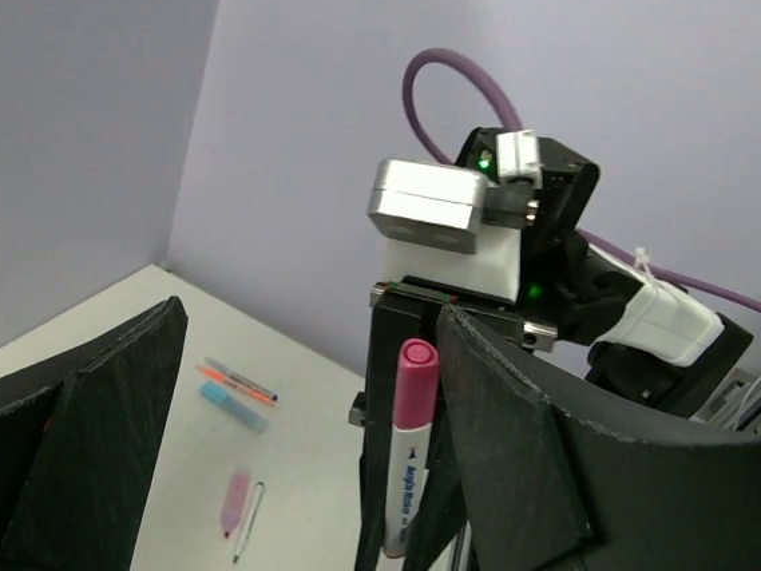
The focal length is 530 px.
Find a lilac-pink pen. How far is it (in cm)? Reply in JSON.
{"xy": [240, 484], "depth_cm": 69.8}
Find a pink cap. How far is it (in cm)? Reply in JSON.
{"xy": [417, 377], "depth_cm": 15.9}
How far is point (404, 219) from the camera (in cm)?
19.5
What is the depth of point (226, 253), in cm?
104.3
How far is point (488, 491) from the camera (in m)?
0.10
